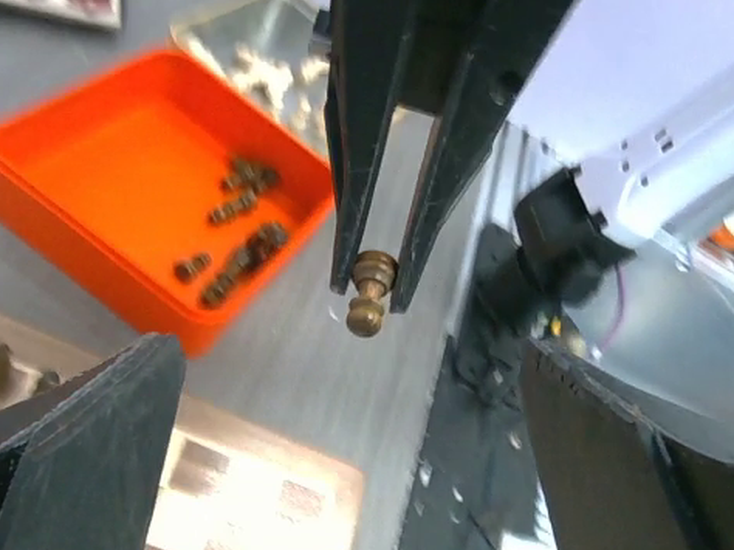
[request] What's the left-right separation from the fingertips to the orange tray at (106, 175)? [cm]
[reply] left by 19
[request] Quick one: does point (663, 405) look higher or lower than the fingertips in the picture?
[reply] lower
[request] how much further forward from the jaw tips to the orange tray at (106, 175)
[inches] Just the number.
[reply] 10
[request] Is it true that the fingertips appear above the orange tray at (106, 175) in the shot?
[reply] no
